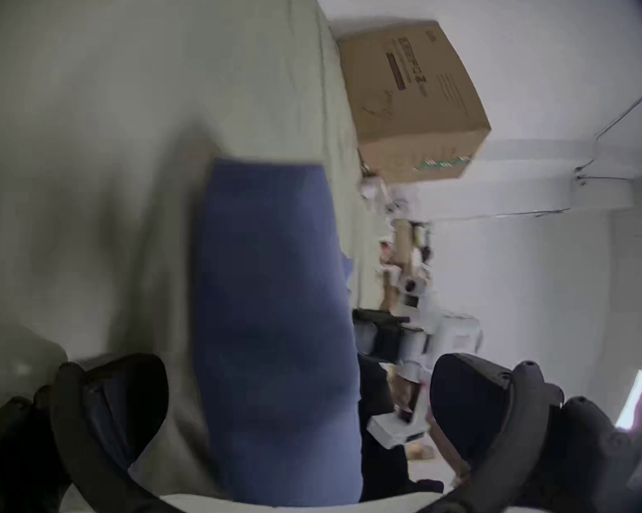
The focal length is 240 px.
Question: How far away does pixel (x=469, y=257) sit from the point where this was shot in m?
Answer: The distance between the lens and pixel (x=469, y=257) is 2.475 meters.

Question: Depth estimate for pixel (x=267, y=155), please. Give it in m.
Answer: The z-distance from the camera to pixel (x=267, y=155) is 0.159 meters.

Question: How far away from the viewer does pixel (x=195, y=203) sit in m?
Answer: Measured from the camera, pixel (x=195, y=203) is 0.094 meters away.

